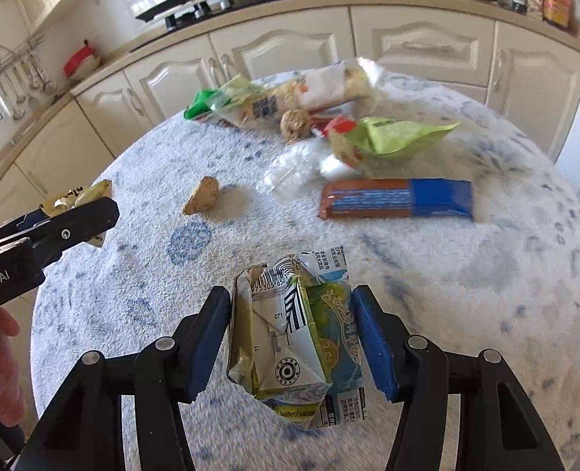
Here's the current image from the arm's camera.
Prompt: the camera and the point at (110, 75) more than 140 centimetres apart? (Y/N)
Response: N

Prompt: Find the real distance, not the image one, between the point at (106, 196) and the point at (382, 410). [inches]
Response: The point at (382, 410) lies at a distance from the point at (106, 196) of about 7 inches.

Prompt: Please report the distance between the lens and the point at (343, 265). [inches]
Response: Seen from the camera, the point at (343, 265) lies at a depth of 4 inches.

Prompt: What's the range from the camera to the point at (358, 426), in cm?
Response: Along the camera's viewing axis, the point at (358, 426) is 10 centimetres out.

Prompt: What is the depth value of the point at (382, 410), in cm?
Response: The range from the camera to the point at (382, 410) is 10 centimetres.

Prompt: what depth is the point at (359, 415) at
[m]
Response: The camera is separated from the point at (359, 415) by 0.08 metres.

